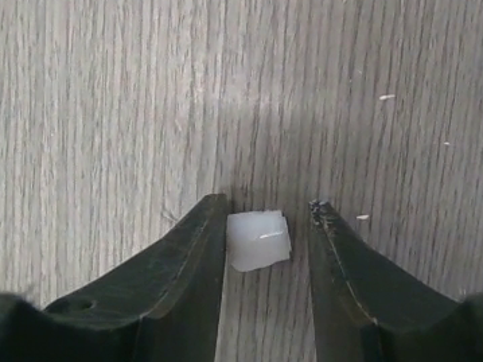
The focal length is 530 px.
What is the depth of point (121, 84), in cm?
15.1
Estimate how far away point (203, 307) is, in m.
0.118
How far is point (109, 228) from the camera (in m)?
0.157
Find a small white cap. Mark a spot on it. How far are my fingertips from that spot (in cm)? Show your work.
Where the fingertips would meet: at (263, 215), depth ≈ 14.9 cm
Small white cap: at (258, 241), depth ≈ 14.6 cm
Ahead = object depth - fingertip depth = 14.6 - 14.9 = -0.3 cm
Right of the fingertips ≈ -0.1 cm
Down from the fingertips ≈ 0.7 cm
Straight-line distance = √(ahead² + right² + down²) = √((-0.3)² + (-0.1)² + 0.7²) = 0.8 cm
